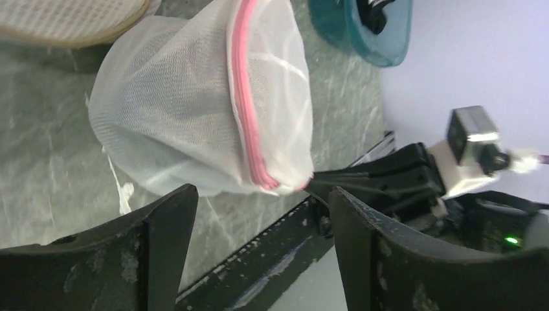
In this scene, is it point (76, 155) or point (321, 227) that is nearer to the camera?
point (76, 155)

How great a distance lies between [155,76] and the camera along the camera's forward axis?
0.17 metres

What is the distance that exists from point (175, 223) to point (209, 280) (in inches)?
9.58

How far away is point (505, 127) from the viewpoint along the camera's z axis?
564 mm

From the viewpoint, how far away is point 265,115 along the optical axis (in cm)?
18.2

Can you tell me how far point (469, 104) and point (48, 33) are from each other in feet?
2.30

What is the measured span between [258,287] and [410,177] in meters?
0.25

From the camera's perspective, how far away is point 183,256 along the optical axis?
12.7cm

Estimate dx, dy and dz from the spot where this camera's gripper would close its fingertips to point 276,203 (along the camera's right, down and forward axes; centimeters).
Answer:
(1.0, 4.9, 26.0)

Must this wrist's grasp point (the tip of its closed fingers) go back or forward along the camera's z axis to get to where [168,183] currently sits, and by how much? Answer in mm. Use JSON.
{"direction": "forward", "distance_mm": 82}

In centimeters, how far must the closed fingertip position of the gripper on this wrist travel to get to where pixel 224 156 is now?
4.5

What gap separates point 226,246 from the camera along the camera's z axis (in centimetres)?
34.4

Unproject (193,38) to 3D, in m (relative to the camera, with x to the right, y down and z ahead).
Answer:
(-0.047, -0.070, 0.165)

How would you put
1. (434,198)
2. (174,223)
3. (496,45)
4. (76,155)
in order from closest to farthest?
1. (174,223)
2. (76,155)
3. (434,198)
4. (496,45)

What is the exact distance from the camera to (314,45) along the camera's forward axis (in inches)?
17.53

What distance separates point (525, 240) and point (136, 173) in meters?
0.33

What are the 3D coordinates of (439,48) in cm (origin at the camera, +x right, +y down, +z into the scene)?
(35.6, -23.2, 59.4)

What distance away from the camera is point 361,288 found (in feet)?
0.31

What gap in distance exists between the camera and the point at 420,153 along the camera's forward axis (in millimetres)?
266

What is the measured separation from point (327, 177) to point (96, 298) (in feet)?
0.78

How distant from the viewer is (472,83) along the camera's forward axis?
576 millimetres

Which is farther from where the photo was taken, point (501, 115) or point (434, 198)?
point (501, 115)

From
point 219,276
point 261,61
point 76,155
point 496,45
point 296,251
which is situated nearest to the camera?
point 261,61

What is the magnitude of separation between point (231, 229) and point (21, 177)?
21.1cm

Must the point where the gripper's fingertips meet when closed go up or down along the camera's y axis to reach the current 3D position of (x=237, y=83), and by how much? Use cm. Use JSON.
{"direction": "up", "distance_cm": 6.1}

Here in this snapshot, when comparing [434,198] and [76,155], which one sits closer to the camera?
[76,155]

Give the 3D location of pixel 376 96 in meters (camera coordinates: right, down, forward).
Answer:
(0.236, -0.139, 0.642)
